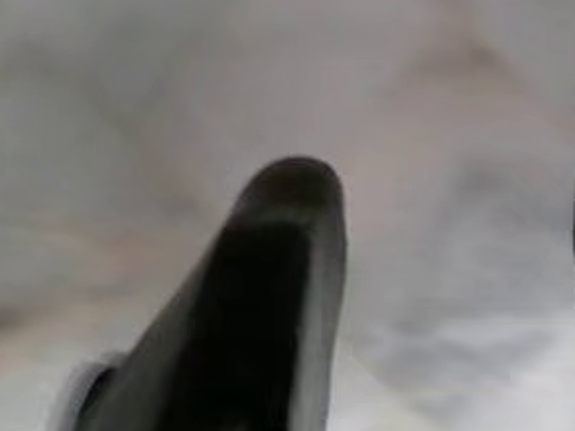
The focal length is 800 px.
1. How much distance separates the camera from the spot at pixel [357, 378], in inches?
24.7 inches from the camera.
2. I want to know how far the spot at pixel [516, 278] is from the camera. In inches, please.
Looks like 24.4 inches.
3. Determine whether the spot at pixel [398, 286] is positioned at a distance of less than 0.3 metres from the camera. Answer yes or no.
No.
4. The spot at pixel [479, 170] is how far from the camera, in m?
I'd estimate 0.621 metres.
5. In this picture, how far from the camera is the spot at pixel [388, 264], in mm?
Its depth is about 627 millimetres.
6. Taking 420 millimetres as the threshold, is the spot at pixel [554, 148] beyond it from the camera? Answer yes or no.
Yes.
